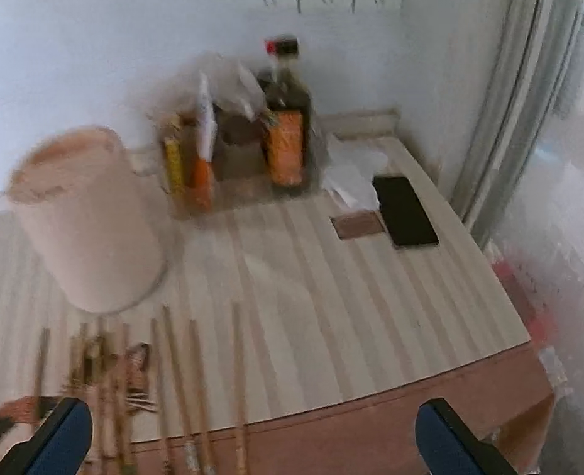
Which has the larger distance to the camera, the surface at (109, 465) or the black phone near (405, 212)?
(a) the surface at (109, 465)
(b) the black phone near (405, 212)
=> b
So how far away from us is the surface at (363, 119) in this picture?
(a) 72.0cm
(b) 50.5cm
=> a
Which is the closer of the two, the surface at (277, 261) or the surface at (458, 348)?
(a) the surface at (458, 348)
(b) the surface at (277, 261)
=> a
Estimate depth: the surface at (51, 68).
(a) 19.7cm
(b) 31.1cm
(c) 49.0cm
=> c
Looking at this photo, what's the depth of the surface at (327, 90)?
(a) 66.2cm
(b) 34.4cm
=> a
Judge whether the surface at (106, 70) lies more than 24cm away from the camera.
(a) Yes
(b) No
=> a
